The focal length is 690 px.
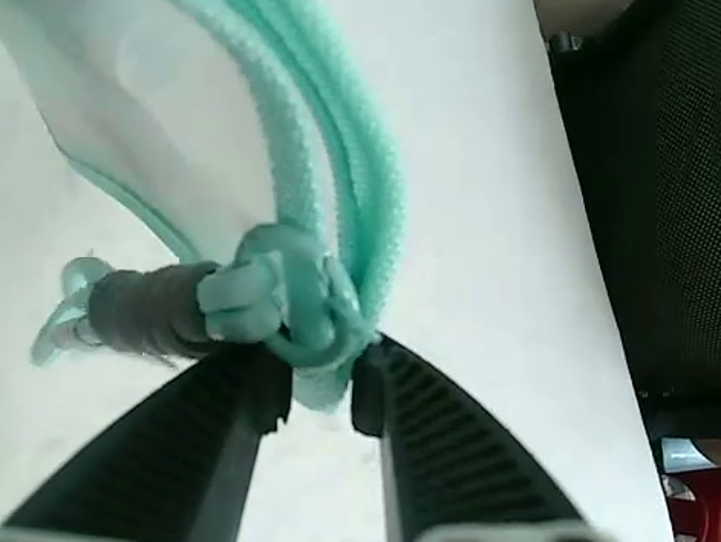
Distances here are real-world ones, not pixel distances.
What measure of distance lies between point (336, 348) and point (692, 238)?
22.74 inches

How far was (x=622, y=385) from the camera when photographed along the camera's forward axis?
55.4 cm

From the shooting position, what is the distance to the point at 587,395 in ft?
1.727

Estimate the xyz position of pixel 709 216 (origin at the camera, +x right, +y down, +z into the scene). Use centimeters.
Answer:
(29.5, -4.7, 59.8)

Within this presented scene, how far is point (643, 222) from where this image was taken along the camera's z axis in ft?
2.167

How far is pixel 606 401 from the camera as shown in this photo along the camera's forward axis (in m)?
0.538

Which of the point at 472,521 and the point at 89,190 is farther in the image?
the point at 89,190

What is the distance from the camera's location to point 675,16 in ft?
1.981

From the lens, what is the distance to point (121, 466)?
9.1 centimetres

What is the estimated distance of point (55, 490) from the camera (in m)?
0.085

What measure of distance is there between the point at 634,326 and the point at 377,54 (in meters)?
0.416

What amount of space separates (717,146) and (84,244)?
0.507 metres

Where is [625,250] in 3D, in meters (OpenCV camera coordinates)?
(0.258, -0.021, 0.686)

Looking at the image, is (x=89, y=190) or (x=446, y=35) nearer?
(x=89, y=190)

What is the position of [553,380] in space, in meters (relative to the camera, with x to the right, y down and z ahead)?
(0.137, 0.078, 0.506)

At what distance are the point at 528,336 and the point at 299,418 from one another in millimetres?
201

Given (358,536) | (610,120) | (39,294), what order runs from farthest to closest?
(610,120) → (358,536) → (39,294)

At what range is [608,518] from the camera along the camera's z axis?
0.514 m

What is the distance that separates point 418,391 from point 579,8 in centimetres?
131.3

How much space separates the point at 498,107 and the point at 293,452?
30.3 centimetres

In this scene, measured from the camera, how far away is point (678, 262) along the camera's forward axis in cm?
63.7

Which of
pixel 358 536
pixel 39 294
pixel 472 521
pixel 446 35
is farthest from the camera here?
pixel 446 35
